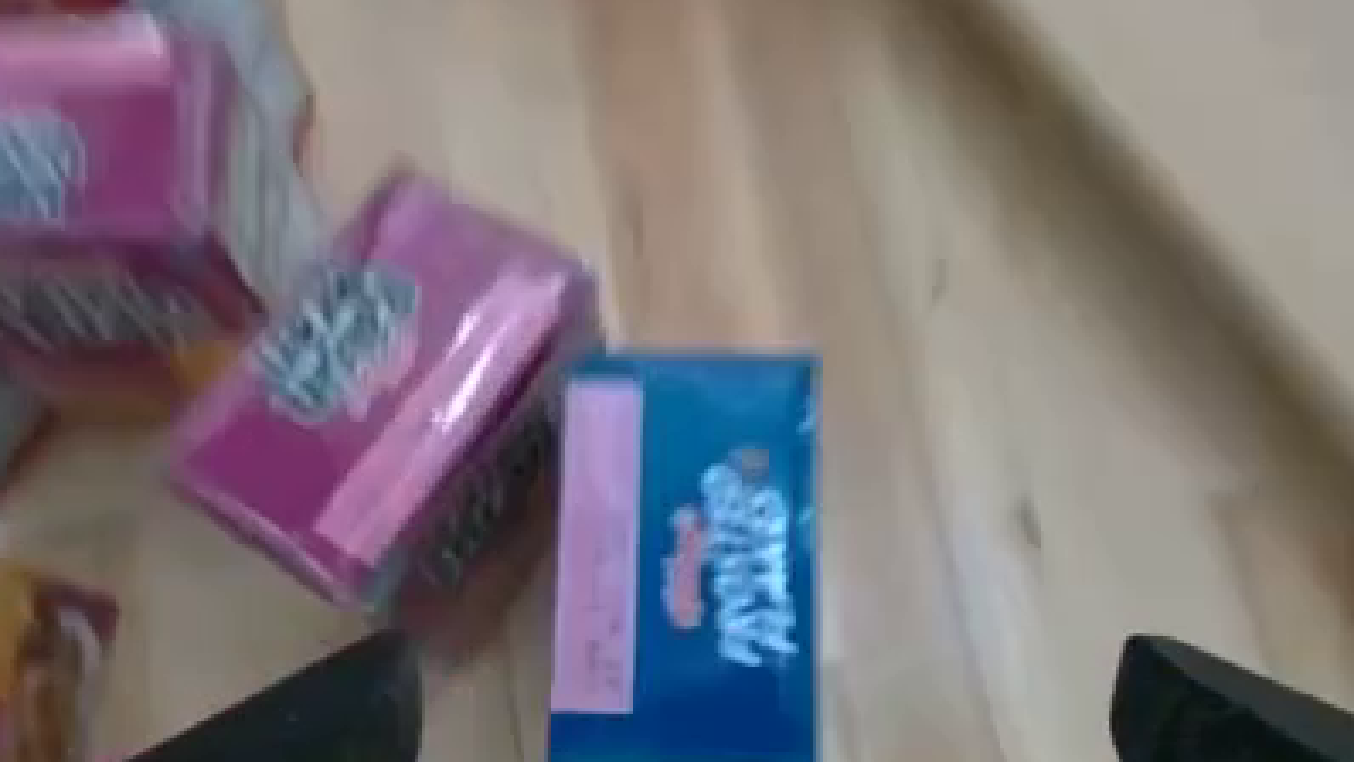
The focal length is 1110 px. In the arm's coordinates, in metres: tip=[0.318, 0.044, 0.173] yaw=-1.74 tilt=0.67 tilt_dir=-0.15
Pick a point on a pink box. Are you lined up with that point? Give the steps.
Pink box: pixel (369, 440)
Going straight down, the gripper lands at: (736, 741)
Error right in the picture ≈ -0.058 m
Error up in the picture ≈ 0.045 m
Picture right, in the arm's axes = (cos(yaw), sin(yaw)) = (cos(-1.74), sin(-1.74)) = (-0.168, -0.986)
Picture up, in the arm's axes = (-sin(yaw), cos(yaw)) = (0.986, -0.168)
Move = error right · picture right + error up · picture up = -0.058 · (-0.168, -0.986) + 0.045 · (0.986, -0.168) = (0.054, 0.050) m
Target = tip + move = (0.318, 0.044) + (0.054, 0.050) = (0.372, 0.094) m
Length of the move = √(0.054² + 0.050²) = 0.074 m
Lined up (within 0.02 m)? 0.074 ≥ 0.02, so no
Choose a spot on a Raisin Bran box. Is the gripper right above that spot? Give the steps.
Raisin Bran box: pixel (685, 569)
Going straight down, the gripper lands at: (736, 741)
Error right in the picture ≈ -0.009 m
Error up in the picture ≈ 0.027 m
Picture right, in the arm's axes = (cos(yaw), sin(yaw)) = (cos(-1.74), sin(-1.74)) = (-0.168, -0.986)
Picture up, in the arm's axes = (-sin(yaw), cos(yaw)) = (0.986, -0.168)
Move = error right · picture right + error up · picture up = -0.009 · (-0.168, -0.986) + 0.027 · (0.986, -0.168) = (0.028, 0.004) m
Target = tip + move = (0.318, 0.044) + (0.028, 0.004) = (0.346, 0.048) m
Length of the move = √(0.028² + 0.004²) = 0.028 m
Lined up (within 0.02 m)? 0.028 ≥ 0.02, so no
